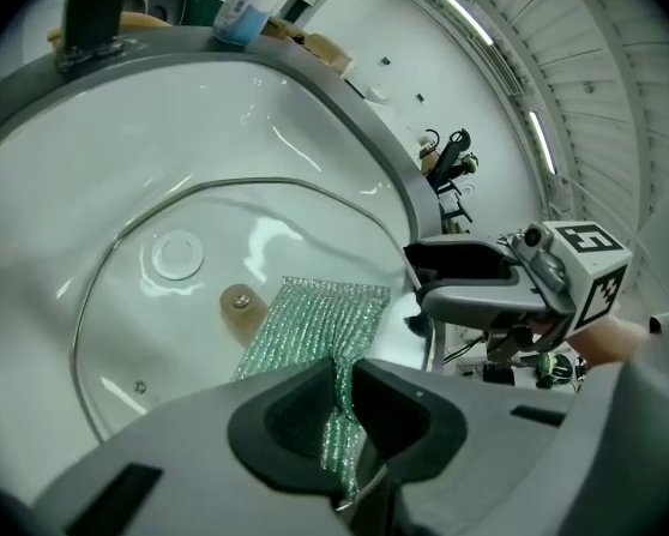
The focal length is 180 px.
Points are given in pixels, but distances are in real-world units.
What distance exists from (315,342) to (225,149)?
0.25 meters

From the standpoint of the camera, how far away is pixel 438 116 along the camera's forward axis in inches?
115.33

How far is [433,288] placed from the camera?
0.11 m

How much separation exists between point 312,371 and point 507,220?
6.02m

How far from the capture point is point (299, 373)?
0.260ft

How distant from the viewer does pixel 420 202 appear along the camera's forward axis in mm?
290

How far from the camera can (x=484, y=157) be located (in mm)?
3040

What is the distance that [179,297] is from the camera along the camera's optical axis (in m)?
0.15

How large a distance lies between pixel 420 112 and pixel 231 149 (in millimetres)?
4777

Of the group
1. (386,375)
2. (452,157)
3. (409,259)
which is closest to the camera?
(386,375)

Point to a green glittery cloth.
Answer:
(309, 323)

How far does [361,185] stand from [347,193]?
25 mm

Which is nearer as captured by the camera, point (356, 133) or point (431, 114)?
point (356, 133)

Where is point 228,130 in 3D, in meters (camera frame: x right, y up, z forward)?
(-0.132, 0.171, 0.175)

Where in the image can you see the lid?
(190,330)

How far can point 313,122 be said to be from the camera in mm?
213

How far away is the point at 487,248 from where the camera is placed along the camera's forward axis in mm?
137

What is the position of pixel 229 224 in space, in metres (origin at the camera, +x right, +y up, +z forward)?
(-0.132, 0.055, 0.209)

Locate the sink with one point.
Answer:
(32, 210)

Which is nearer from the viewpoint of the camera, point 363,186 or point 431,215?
point 363,186
